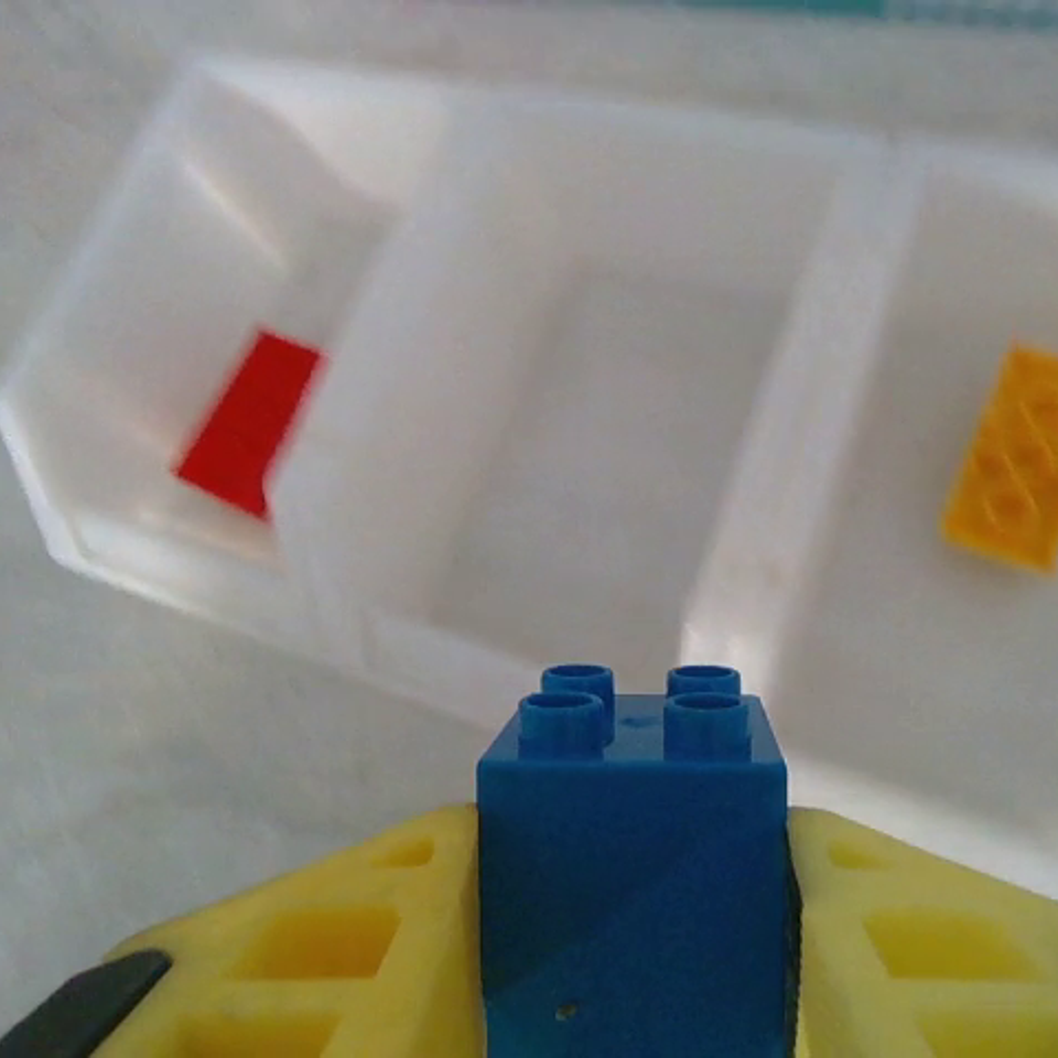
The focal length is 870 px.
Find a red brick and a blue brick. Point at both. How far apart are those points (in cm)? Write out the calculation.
Red brick: pixel (250, 422), depth: about 30.8 cm
Blue brick: pixel (629, 862), depth: about 8.5 cm
Offset in the image plane: about 15.1 cm
Depth offset = 30.8 - 8.5 = 22.3 cm
Total distance = sqrt(offset in the image plane^2 + depth offset^2) = sqrt(15.1^2 + 22.3^2) = 26.9 cm
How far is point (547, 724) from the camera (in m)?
0.091
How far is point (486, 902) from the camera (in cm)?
8.2
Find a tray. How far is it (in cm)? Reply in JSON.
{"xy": [832, 375], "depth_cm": 20.8}
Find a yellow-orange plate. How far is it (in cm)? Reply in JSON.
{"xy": [1030, 457], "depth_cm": 24.7}
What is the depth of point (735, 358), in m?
0.300
